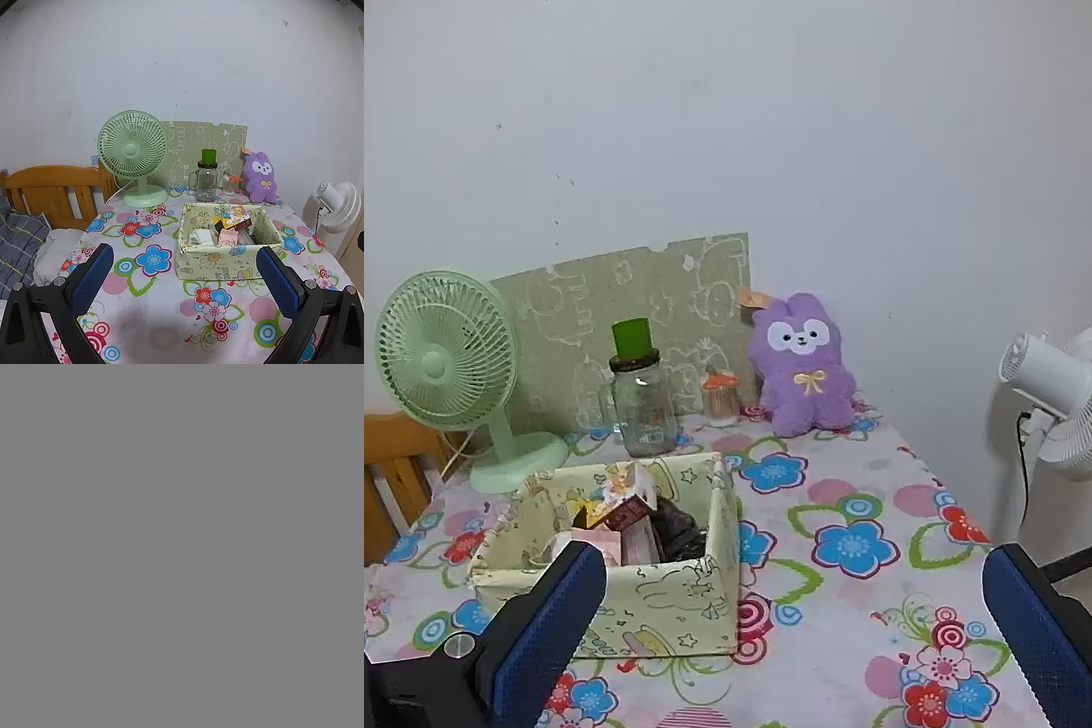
How far is it from the green lid at pixel [632, 339] over to the small jar at pixel [720, 392]? Answer in mm.
152 millimeters
I want the one farther from the camera, the spot at pixel [612, 662] or the green lid at pixel [632, 339].
the green lid at pixel [632, 339]
Is the small jar at pixel [720, 392] more distant from the camera than 2000 millimeters? Yes or no?
no
Estimate the distance that separates the spot at pixel [929, 640] and the purple plush rabbit at pixel [806, 366]. Answer in mm.
416 millimeters
How far off is the spot at pixel [1049, 405] from whoever took this picture? Answer in mm.
627 millimeters
